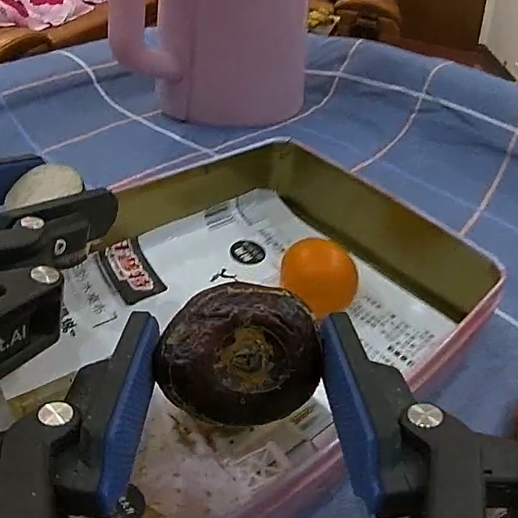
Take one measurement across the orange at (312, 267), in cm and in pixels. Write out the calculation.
Actual size: about 3.8 cm
Opposite edges: (289, 247), (351, 302)
Size in pixels = sqrt((351 - 289)^2 + (302 - 247)^2) = 83 px
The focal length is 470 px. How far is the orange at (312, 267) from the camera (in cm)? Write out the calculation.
Depth = focal length * actual size / size in pixels = 470 * 3.8 / 83 = 21.5 cm
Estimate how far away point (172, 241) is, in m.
0.25
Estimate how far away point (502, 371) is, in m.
0.18
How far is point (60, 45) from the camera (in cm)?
208.5
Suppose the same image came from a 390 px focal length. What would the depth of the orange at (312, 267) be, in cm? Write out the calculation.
Depth = focal length * actual size / size in pixels = 390 * 3.8 / 83 = 17.9 cm
